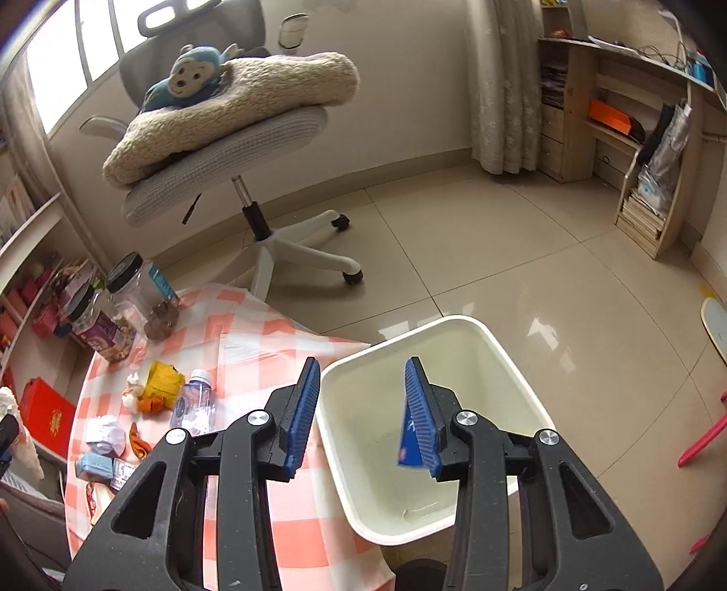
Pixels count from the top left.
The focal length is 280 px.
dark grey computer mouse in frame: no
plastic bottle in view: yes
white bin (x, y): (495, 350)
